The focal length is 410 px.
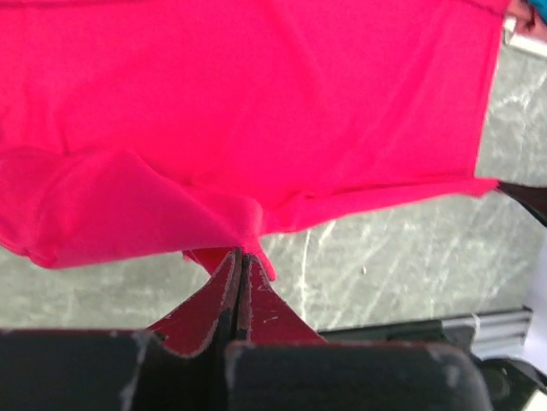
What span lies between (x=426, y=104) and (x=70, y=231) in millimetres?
387

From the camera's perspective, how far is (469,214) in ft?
1.880

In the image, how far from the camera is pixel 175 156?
325mm

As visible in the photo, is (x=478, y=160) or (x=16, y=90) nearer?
(x=16, y=90)

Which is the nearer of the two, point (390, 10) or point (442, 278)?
point (390, 10)

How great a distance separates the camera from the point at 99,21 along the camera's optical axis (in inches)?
10.82

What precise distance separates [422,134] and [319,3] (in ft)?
0.643

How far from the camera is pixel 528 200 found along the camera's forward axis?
1.545ft

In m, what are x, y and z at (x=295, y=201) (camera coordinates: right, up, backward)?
(0.020, 0.004, -0.389)

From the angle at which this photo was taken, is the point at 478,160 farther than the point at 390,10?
Yes

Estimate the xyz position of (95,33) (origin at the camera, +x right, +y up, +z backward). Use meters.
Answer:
(-0.121, 0.117, -0.275)

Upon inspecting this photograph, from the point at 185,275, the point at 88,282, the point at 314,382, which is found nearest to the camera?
the point at 314,382

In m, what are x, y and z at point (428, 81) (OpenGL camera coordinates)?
(0.171, 0.138, -0.459)

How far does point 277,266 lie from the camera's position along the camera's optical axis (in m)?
0.414

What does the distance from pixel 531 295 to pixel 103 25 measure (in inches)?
31.85

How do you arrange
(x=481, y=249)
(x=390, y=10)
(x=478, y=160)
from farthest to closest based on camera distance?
(x=481, y=249)
(x=478, y=160)
(x=390, y=10)

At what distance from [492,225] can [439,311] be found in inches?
5.90

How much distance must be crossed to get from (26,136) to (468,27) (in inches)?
18.43

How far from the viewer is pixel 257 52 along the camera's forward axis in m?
0.342

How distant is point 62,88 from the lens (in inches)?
10.69

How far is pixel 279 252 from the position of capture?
411mm

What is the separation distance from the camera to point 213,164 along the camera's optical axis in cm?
34.4

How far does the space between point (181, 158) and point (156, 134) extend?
28 mm
